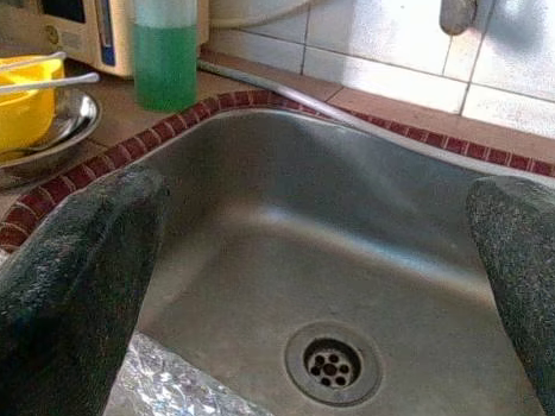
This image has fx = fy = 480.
the drain seen at <330, 361> distance from lens (meters) = 0.434
object width the drain seen at <330, 361> (meters) = 0.085
the metal dish seen at <77, 109> depth from viewpoint (meters) = 0.388
